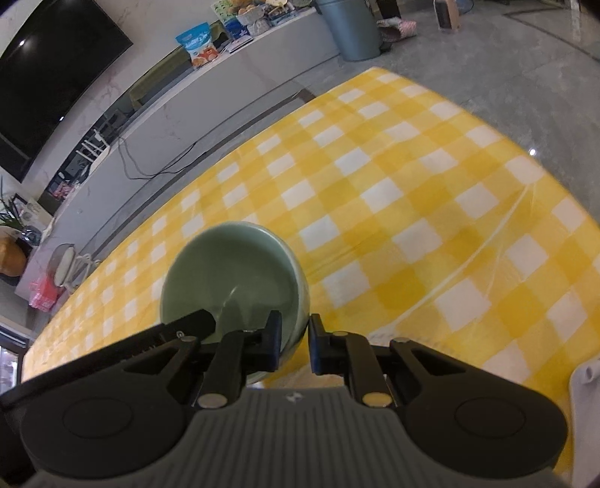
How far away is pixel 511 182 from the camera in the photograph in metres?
0.181

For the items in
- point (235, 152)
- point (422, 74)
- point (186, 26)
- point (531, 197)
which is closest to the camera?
point (531, 197)

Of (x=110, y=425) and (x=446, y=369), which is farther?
(x=446, y=369)

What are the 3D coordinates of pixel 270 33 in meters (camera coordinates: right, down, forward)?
(-0.128, -1.100, 1.091)

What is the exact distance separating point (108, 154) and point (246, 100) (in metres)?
0.844

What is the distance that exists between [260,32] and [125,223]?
1294mm

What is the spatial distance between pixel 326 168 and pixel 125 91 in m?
1.652

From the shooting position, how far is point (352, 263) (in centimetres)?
21.7

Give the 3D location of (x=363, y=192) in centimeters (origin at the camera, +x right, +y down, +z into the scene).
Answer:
(6.1, -5.4, 24.4)

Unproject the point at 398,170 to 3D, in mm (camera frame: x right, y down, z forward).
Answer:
(93, -75, 238)

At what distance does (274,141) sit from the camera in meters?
0.346

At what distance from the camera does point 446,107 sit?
0.816 ft

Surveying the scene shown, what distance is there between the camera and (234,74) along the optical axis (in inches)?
47.52

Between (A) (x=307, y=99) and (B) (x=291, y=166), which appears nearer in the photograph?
(B) (x=291, y=166)

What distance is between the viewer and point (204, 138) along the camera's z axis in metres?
1.404

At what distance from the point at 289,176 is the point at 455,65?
3.770 feet

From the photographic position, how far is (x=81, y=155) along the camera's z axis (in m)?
1.336

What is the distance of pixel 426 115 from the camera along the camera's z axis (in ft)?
0.836

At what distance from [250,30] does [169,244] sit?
1437mm

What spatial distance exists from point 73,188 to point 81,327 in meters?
1.640

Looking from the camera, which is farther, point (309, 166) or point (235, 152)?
point (235, 152)

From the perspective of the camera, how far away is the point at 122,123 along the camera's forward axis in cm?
134.6

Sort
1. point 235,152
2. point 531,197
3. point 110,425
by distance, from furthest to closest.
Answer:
point 235,152, point 531,197, point 110,425
